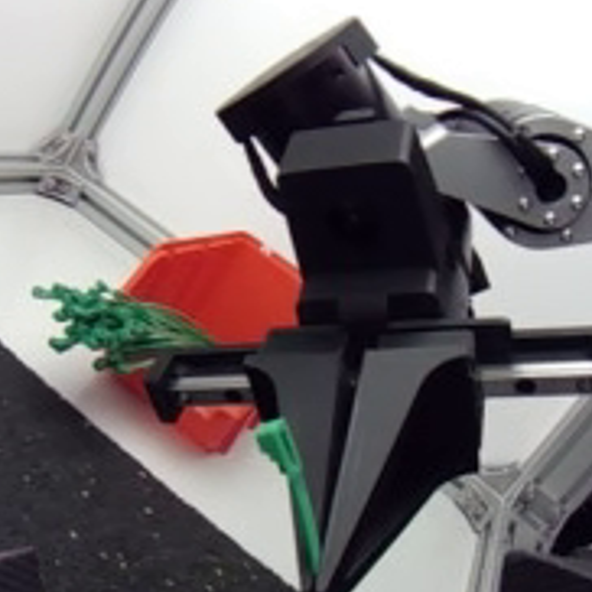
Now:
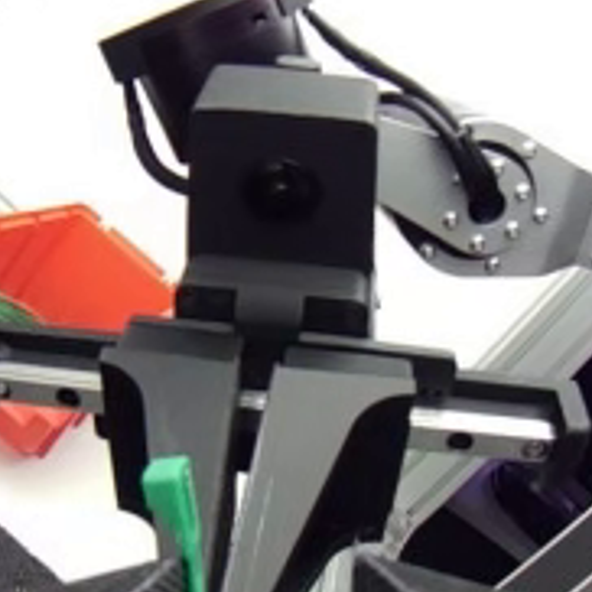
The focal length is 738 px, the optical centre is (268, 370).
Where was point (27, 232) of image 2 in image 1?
[198, 257]
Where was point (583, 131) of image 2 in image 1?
out of view
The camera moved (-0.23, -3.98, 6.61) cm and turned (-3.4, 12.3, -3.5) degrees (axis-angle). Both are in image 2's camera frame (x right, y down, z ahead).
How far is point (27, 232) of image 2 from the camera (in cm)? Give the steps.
Same point in image 1: (198, 257)
Lens distortion: too large to triangulate
Estimated depth ≈ 57.5 cm
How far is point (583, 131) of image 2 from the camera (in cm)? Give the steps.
Same point in image 1: out of view, so can't triangulate
Estimated depth ≈ 68.9 cm
